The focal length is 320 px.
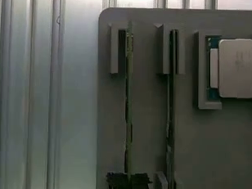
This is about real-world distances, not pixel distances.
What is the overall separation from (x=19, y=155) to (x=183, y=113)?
130mm

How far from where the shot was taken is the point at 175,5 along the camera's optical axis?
0.818ft

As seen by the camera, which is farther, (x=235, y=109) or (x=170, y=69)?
(x=235, y=109)

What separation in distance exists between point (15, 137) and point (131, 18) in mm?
127

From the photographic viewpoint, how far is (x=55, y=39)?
24.5 cm

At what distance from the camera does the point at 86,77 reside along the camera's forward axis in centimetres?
24.6

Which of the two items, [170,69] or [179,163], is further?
[179,163]

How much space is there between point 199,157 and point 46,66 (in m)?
0.14

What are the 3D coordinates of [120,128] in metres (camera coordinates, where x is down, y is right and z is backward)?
(0.025, -0.004, -0.245)

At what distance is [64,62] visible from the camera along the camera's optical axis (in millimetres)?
245

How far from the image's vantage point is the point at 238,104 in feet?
0.82

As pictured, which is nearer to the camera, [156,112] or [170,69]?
[170,69]

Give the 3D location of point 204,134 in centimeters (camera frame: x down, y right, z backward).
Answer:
(3.0, 5.9, -25.0)

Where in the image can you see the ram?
[128,101]

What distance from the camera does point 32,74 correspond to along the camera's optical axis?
0.806 feet

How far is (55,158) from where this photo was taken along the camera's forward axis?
251mm

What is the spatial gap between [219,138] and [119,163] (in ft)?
0.25

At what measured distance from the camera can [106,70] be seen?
9.54 inches
